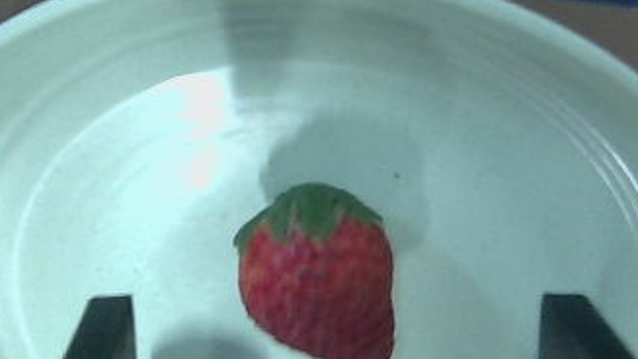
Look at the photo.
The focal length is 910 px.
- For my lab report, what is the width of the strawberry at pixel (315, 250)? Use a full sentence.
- The physical width of the strawberry at pixel (315, 250) comes out to 3.0 centimetres.
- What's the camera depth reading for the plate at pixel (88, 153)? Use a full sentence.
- Looking through the camera, the plate at pixel (88, 153) is about 18.8 centimetres away.
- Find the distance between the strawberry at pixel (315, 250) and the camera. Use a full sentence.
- The strawberry at pixel (315, 250) has a depth from the camera of 17.7 centimetres.
